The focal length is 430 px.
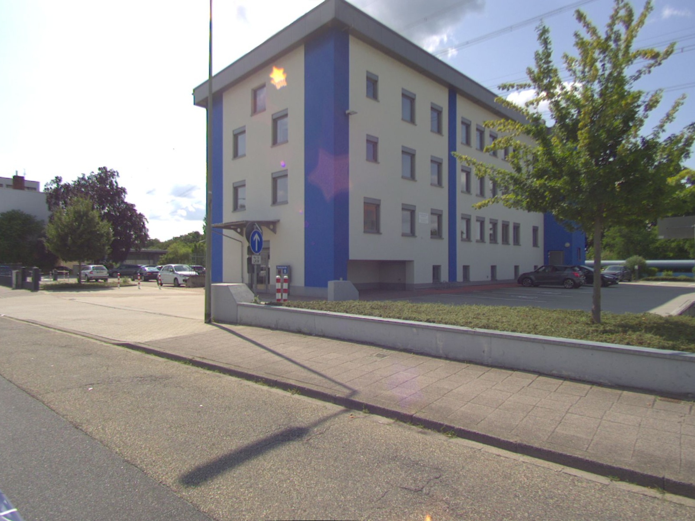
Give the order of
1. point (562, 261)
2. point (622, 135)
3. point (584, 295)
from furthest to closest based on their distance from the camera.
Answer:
point (562, 261)
point (584, 295)
point (622, 135)

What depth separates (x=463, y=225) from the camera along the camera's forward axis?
95.6 feet

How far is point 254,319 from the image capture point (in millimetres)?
9856

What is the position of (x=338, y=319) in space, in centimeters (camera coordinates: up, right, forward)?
(-108, -17, 813)

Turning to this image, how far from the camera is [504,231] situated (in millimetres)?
33561

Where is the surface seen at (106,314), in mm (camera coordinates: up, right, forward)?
(-1597, -7282, 12601)

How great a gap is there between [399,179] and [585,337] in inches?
714

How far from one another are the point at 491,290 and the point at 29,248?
6314 cm

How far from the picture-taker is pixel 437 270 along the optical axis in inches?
1029

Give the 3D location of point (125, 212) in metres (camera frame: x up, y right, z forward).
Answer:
(6.27, -29.94, 56.46)

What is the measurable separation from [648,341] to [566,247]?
3522 centimetres

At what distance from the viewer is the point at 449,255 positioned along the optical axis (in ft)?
88.0

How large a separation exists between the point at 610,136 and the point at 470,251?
2245 centimetres

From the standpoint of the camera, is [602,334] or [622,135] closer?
[602,334]

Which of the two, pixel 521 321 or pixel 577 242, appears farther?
pixel 577 242

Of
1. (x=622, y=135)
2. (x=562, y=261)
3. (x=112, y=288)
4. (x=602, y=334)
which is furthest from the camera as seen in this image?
(x=562, y=261)

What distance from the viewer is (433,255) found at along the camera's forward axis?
25.5 m

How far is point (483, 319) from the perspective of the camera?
6802mm

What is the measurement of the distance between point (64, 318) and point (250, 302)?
6.09 m

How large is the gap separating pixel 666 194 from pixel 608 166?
3.01ft

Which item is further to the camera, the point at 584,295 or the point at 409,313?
the point at 584,295

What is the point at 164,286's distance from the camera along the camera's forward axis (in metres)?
27.8

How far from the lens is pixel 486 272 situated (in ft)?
99.8
